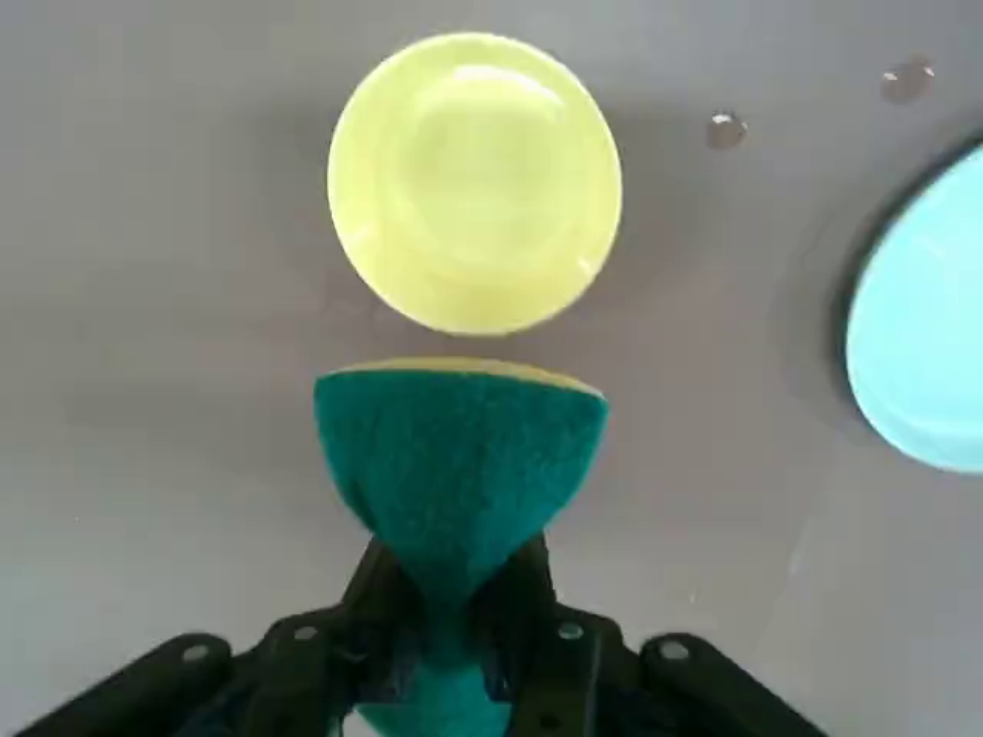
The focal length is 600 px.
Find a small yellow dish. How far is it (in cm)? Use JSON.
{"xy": [476, 172], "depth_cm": 27.4}
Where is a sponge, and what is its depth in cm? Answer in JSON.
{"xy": [455, 453], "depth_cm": 12.1}
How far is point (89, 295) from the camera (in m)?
0.325
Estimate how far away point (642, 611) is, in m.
0.408
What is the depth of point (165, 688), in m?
0.086
